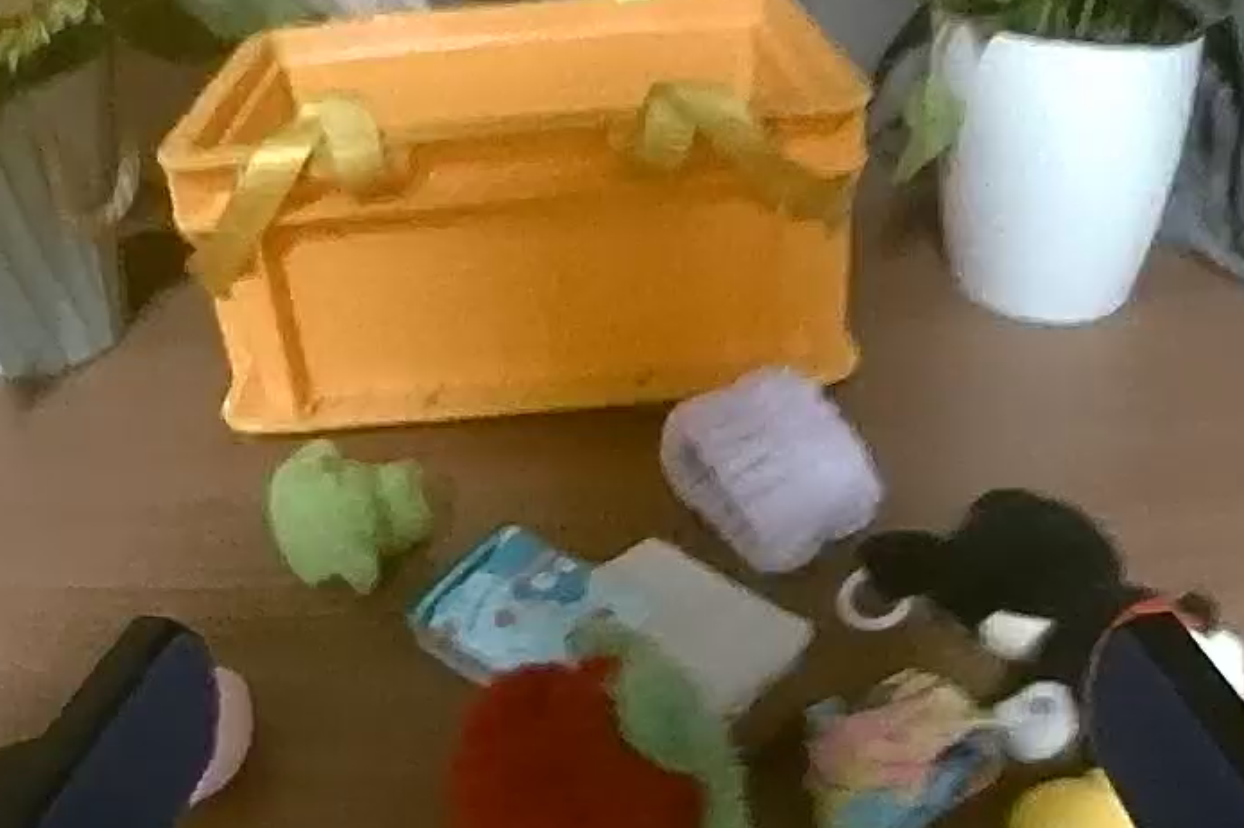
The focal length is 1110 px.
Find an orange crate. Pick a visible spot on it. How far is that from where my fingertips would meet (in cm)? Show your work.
Where the fingertips would meet: pixel (660, 605), depth ≈ 12.9 cm
Orange crate: pixel (529, 253), depth ≈ 44.8 cm
Ahead = object depth - fingertip depth = 44.8 - 12.9 = 31.9 cm
Right of the fingertips ≈ -5.1 cm
Down from the fingertips ≈ -5.6 cm
Distance = sqrt(ahead^2 + right^2 + down^2) = sqrt(31.9^2 + (-5.1)^2 + (-5.6)^2) = 32.8 cm
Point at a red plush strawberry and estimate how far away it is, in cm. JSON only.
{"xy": [574, 800], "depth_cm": 26.6}
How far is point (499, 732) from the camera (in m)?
0.28
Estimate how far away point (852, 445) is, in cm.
39.6
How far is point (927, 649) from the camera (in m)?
0.36
